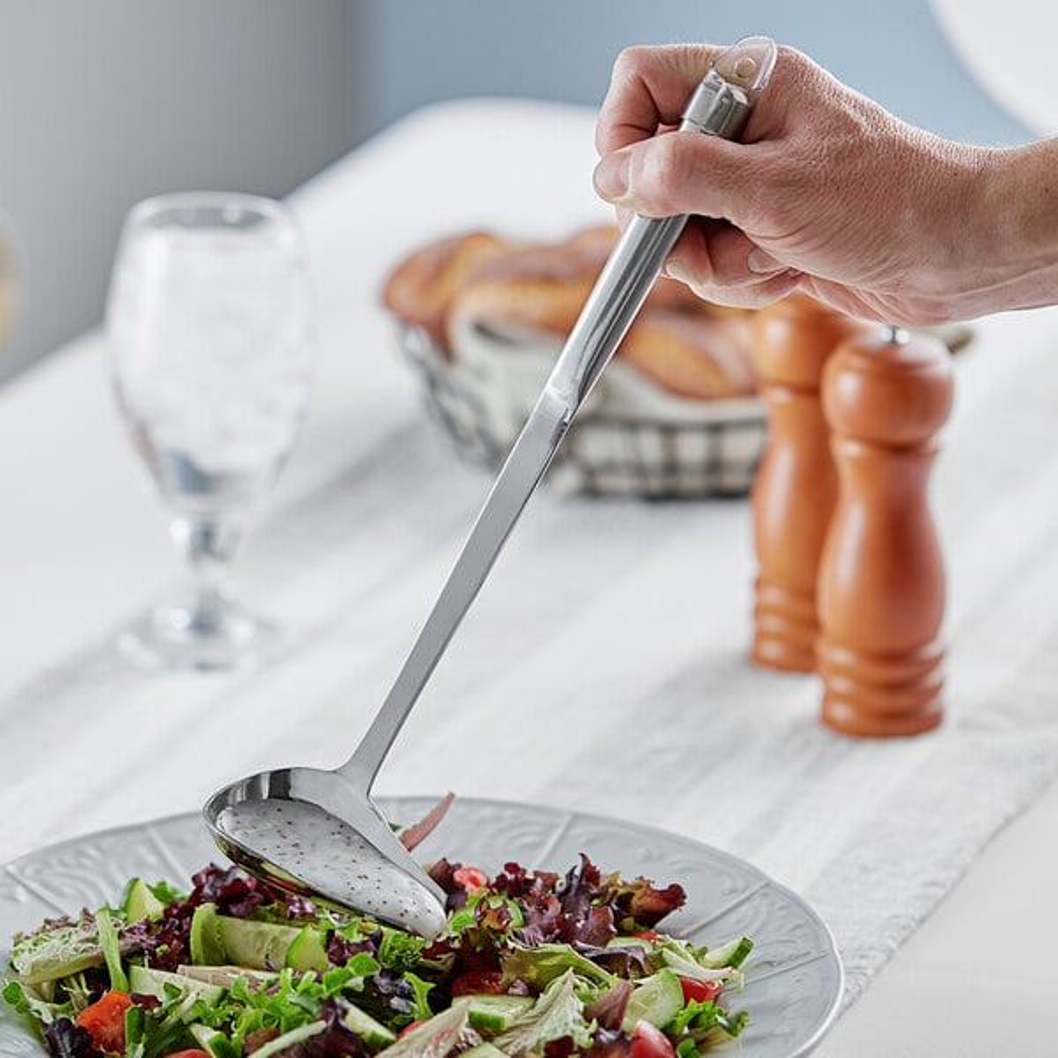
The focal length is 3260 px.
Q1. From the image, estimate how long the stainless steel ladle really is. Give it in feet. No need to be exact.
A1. 1 foot.

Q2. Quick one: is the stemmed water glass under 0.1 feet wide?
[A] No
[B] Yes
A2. A

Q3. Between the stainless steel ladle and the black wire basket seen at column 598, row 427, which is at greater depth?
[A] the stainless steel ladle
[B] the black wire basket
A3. B

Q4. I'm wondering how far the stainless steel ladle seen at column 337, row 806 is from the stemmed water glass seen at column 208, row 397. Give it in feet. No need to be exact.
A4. 1 foot.

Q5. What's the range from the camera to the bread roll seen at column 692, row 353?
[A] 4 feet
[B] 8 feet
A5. A

